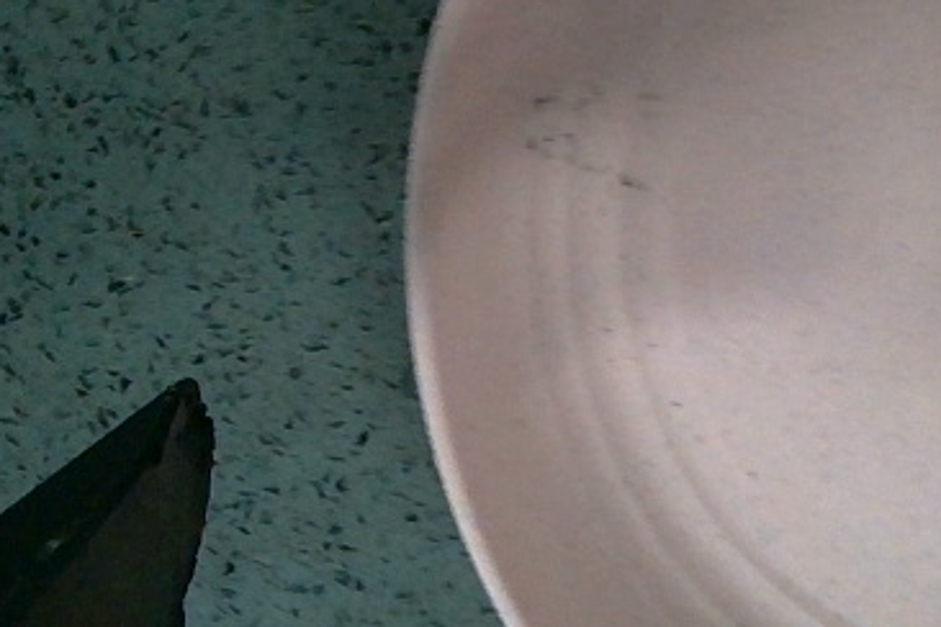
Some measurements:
alignment move for the pale cream-pink plate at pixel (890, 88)?

47 millimeters to the right / 4 millimeters up

I need the approach-axis distance from the fingertips to the pale cream-pink plate.

73 millimeters

